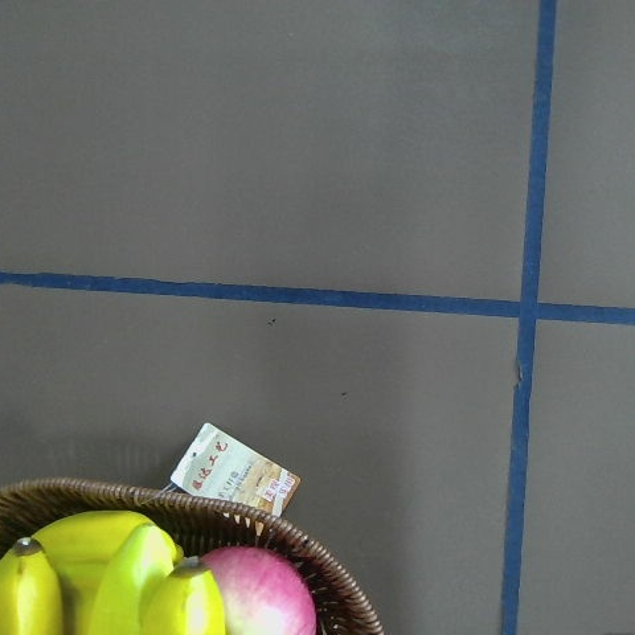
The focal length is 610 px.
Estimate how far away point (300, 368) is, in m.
0.39
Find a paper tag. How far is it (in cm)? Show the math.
Location: (220, 468)
Endpoints: (187, 451), (283, 509)
Apparent span = √((283 - 187)² + (509 - 451)²) = 112 px
Actual span ≈ 7.2 cm
Depth = focal length × actual span / apparent span = 610 × 7.2 / 112 = 39.2 cm
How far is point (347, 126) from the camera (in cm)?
39.3
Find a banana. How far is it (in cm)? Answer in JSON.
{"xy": [20, 601], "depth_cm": 30.3}
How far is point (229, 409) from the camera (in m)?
0.40
